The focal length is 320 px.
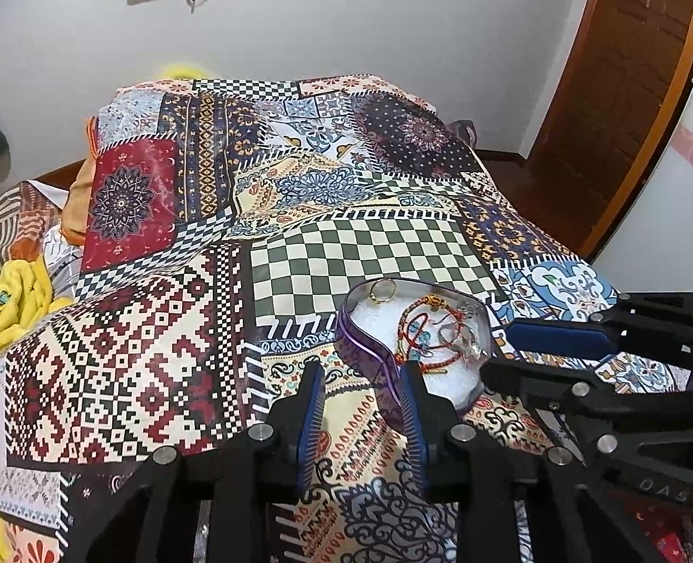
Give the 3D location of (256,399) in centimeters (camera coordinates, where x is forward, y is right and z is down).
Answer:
(18.0, -5.5, 7.1)

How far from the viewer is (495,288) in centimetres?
26.6

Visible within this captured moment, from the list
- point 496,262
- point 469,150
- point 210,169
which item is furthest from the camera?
point 469,150

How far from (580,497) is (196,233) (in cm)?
44.0

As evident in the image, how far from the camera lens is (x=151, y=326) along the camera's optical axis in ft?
0.62

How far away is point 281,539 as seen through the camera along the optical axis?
0.12m

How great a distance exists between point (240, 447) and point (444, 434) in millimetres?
54

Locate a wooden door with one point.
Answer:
(621, 82)

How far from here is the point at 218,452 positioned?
0.07 m

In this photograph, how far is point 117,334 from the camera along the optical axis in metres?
0.18

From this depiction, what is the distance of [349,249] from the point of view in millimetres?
262

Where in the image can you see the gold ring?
(383, 290)

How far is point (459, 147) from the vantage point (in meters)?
0.63

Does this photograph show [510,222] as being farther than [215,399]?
Yes

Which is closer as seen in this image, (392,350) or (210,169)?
(392,350)

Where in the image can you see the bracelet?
[426,330]

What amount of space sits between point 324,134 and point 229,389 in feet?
1.61

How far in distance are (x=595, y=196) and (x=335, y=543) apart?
197.6 cm

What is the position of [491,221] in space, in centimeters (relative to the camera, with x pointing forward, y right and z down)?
(34.3, 16.6, -7.0)

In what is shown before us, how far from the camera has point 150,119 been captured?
1.337 ft
